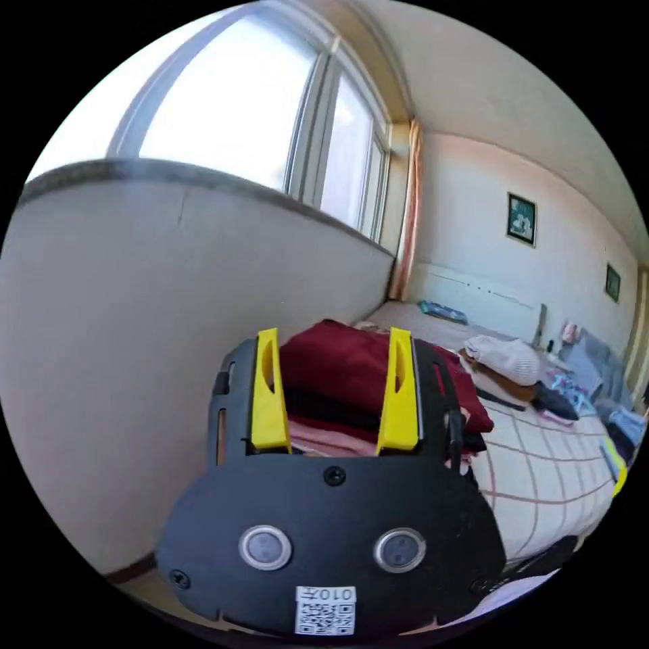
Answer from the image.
> How far is pixel (481, 355) from where the picture was taken, in meters? Answer in JSON.
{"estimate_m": 0.61}
> What's the spatial distance between pixel (481, 355) and pixel (434, 288), in meters? Answer in JSON.
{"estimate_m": 1.96}
> Estimate how far pixel (466, 303) lies from pixel (407, 272) in the physical scene. I need it in meters. Answer in JSON.
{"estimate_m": 0.94}
> Could you estimate how much farther pixel (434, 288) is from the camera than pixel (414, 220), in meters? Answer in JSON.
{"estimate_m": 0.44}
> 4.9 meters — is pixel (407, 272) closer than that to the camera? Answer in JSON.
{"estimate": true}
> is pixel (481, 380) closer than 0.2 meters to the camera
Answer in JSON.
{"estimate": false}
> Where along the depth axis is pixel (466, 303), counting from the camera, in meters? Answer in JSON.
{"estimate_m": 2.07}
